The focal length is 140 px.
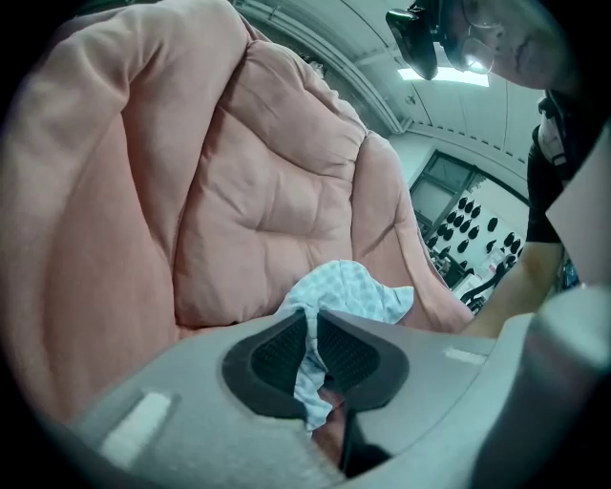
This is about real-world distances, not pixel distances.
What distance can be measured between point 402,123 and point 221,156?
412.4 centimetres

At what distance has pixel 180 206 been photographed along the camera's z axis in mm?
125

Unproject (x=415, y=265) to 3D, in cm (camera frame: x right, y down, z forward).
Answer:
(25.4, 6.2, 29.0)

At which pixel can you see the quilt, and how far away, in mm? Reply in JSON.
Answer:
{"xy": [239, 172], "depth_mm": 195}

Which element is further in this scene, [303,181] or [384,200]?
[384,200]

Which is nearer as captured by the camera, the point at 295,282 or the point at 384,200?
the point at 295,282

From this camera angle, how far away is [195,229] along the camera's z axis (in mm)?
153

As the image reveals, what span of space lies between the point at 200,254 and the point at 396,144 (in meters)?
4.12

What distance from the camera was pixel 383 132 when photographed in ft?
8.97

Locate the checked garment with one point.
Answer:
(353,292)

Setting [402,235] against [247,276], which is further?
[402,235]

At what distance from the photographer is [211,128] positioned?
0.15 m

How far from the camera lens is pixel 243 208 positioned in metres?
0.21

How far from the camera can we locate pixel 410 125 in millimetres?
2359

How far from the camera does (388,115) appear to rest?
218.8 centimetres

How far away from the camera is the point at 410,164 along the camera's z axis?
2474mm

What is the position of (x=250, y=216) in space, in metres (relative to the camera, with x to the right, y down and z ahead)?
(-0.091, -0.037, 0.219)

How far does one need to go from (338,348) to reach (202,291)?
16.8 centimetres

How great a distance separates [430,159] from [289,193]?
3768 millimetres
